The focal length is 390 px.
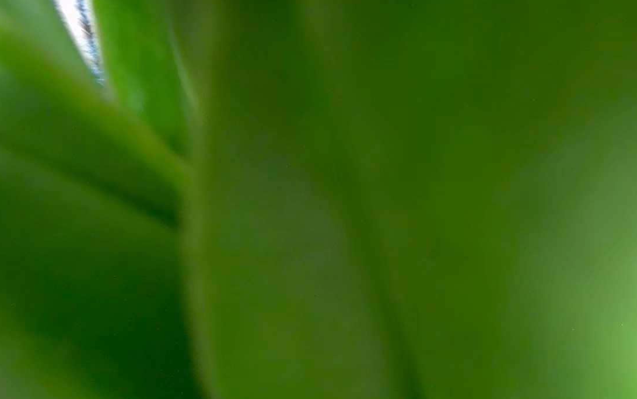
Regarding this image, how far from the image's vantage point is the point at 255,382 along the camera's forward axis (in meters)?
0.06

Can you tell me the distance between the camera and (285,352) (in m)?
0.06

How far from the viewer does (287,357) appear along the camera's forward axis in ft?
0.19

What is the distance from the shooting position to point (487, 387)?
5.5 centimetres

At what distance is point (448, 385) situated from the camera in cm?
5.6
